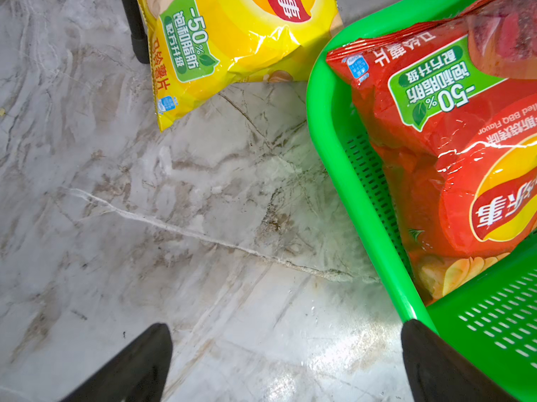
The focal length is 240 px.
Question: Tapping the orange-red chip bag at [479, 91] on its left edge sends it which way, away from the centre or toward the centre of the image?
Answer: away from the centre

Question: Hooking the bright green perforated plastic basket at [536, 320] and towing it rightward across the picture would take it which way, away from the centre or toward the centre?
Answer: away from the centre

